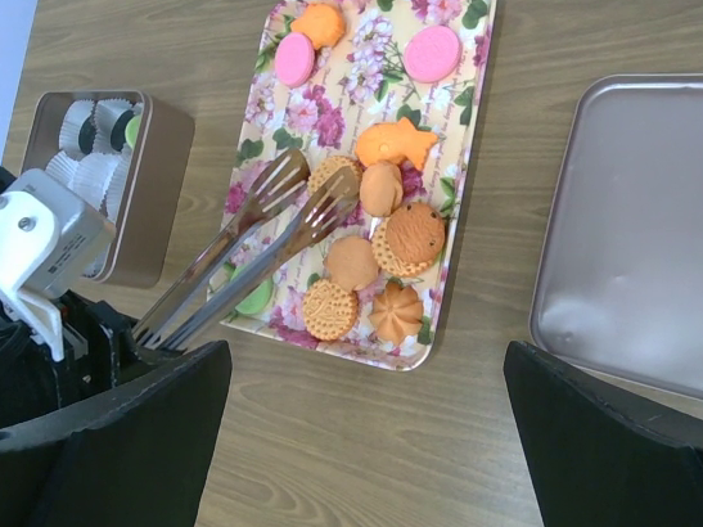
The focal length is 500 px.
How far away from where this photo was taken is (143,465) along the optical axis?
0.09 metres

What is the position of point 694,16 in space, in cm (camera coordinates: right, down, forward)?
(20.6, -14.9, 29.7)

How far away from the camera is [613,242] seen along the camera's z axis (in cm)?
30.1

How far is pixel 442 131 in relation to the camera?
0.37 meters

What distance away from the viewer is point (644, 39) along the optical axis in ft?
1.01

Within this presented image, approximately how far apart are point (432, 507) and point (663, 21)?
34.8 cm

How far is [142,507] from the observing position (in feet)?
0.30

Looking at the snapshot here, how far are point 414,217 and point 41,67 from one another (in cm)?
58.3

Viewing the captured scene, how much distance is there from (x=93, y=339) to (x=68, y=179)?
15.14 inches

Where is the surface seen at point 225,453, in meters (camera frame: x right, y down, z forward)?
(-0.110, 0.165, 0.436)

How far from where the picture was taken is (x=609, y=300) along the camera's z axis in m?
0.30

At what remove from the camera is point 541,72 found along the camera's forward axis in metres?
0.34

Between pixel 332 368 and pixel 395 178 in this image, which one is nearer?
pixel 395 178

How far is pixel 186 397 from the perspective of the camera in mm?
112

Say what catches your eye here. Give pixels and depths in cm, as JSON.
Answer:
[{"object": "floral tray", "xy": [369, 62], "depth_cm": 40.5}, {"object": "brown tin", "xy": [160, 203], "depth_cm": 48.9}, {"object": "small round cookies", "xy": [352, 261], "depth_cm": 37.0}]

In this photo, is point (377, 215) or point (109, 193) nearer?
point (377, 215)

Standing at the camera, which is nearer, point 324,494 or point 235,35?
point 324,494

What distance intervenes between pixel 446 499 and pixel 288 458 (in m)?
0.13
